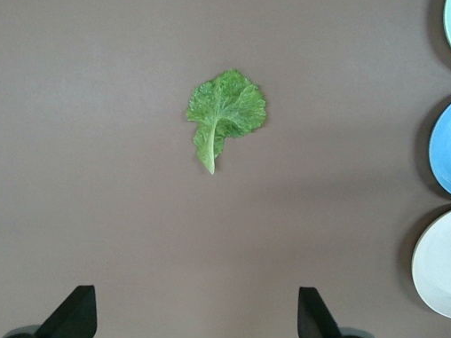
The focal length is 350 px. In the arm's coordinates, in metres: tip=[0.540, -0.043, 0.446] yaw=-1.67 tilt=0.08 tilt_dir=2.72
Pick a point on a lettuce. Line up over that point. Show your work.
Lettuce: pixel (225, 115)
Going straight down, the gripper lands at: (219, 170)
Offset right in the picture ≈ 0.013 m
Offset up in the picture ≈ 0.095 m
Picture right, in the arm's axes = (cos(yaw), sin(yaw)) = (cos(-1.67), sin(-1.67)) = (-0.099, -0.995)
Picture up, in the arm's axes = (-sin(yaw), cos(yaw)) = (0.995, -0.099)
Move = offset right · picture right + offset up · picture up = 0.013 · (-0.099, -0.995) + 0.095 · (0.995, -0.099) = (0.093, -0.022) m
Target = tip + move = (0.540, -0.043) + (0.093, -0.022) = (0.633, -0.065) m
Length of the move = √(0.093² + (-0.022)²) = 0.096 m
Lined up already (within 0.02 m)? 0.096 ≥ 0.02, so no
